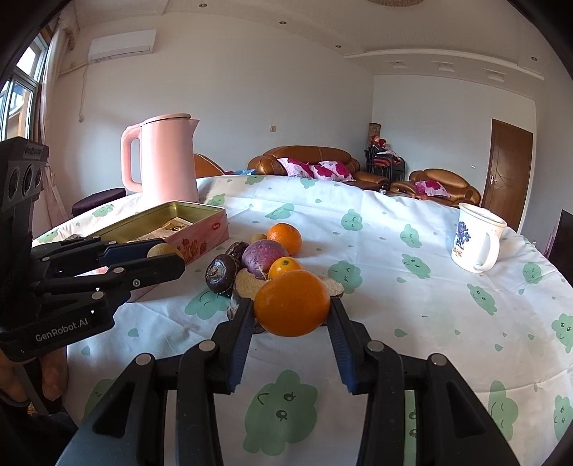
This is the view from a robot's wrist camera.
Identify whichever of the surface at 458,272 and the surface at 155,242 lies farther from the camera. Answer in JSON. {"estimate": "surface at 458,272"}
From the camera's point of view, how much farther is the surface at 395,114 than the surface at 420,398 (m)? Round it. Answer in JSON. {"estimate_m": 3.4}
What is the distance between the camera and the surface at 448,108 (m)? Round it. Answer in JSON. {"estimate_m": 2.6}
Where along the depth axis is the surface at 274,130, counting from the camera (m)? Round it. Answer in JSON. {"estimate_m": 2.8}
